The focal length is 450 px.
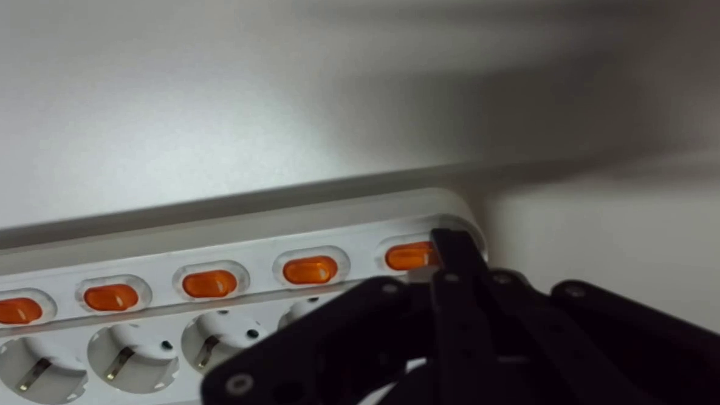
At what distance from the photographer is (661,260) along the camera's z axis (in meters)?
0.22

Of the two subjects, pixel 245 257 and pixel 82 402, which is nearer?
pixel 245 257

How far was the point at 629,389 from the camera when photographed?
0.246 feet

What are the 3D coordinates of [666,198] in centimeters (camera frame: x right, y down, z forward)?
(14.3, -0.2, 20.5)

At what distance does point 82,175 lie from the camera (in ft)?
0.65

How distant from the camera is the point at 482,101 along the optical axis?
186 mm

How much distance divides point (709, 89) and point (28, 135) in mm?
286

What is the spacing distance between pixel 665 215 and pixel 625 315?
13.0 centimetres

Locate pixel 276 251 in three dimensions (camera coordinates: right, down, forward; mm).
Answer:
(-33, 19, 178)

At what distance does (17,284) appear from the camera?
0.606ft

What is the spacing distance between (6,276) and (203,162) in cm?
8.9

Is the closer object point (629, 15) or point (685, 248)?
point (629, 15)

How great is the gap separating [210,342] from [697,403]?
0.18 metres

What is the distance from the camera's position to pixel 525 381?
0.09 m

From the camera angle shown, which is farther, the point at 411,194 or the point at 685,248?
the point at 685,248

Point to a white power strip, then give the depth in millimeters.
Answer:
(223, 234), 183 millimeters

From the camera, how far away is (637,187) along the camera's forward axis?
20.3 cm

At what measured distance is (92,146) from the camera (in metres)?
0.19
